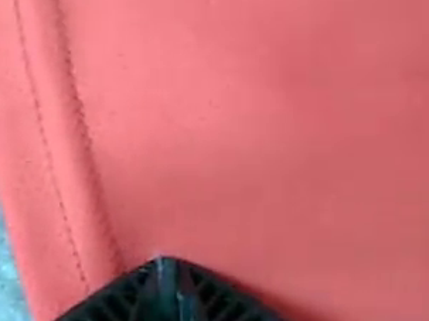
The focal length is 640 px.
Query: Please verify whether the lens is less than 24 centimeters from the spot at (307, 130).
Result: Yep.
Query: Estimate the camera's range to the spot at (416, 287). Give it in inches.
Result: 4.9 inches.
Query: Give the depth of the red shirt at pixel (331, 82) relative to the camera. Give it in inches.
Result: 4.9 inches.
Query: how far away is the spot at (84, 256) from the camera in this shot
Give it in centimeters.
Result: 12.4 centimeters.
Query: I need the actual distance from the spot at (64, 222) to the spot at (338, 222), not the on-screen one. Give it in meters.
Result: 0.053 meters.
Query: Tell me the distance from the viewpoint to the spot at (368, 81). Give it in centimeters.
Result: 12.4 centimeters.
